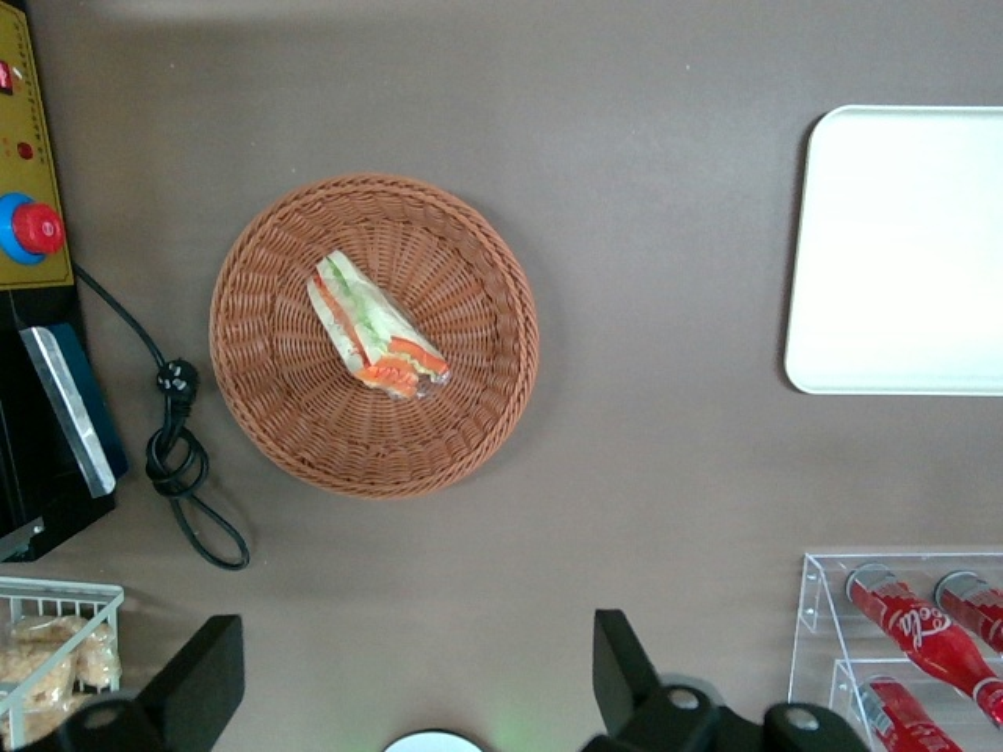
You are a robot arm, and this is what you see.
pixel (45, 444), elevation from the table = 3.8 inches
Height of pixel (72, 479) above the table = 3.0 inches
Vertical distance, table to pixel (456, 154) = 0.0 inches
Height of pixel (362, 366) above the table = 5.1 inches
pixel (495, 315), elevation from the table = 0.8 inches
